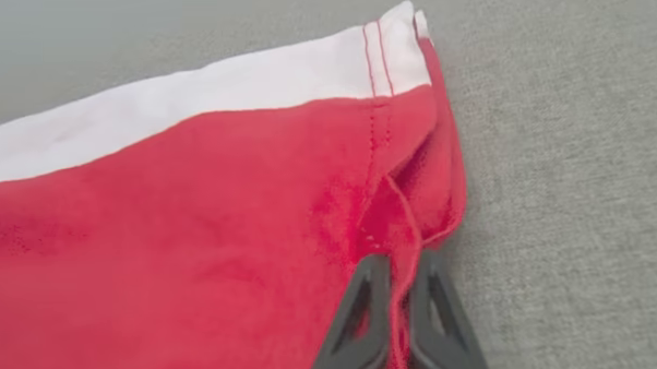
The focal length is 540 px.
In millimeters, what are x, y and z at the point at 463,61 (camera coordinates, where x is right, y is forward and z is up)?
(47, 188, 43)

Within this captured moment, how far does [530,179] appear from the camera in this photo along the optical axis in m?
0.134

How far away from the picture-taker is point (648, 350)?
9.2 centimetres

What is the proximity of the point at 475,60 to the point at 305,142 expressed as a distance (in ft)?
0.242

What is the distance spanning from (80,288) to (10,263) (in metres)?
0.031

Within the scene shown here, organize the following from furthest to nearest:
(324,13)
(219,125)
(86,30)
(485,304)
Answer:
1. (86,30)
2. (324,13)
3. (219,125)
4. (485,304)

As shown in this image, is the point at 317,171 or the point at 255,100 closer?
the point at 317,171

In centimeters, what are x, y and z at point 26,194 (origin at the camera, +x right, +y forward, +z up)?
(-9.0, 17.2, -0.3)

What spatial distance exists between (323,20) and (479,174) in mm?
141

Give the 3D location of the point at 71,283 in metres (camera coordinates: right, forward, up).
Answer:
(-0.067, 0.148, -0.026)

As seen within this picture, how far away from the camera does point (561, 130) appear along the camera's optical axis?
0.473 feet

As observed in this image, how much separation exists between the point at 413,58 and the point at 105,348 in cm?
11.4

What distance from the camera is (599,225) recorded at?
11.6 centimetres

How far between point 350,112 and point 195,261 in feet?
0.191

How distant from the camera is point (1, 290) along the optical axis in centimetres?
15.2

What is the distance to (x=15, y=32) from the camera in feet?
2.198

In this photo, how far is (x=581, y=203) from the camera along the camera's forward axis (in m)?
0.123

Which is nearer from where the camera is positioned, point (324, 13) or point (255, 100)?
point (255, 100)

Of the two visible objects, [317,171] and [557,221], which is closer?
[557,221]

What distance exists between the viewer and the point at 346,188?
5.44 inches

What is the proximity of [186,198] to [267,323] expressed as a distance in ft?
0.167

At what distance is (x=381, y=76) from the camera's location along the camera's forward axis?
16.3cm

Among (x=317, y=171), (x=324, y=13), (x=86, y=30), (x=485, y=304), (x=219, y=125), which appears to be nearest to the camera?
(x=485, y=304)
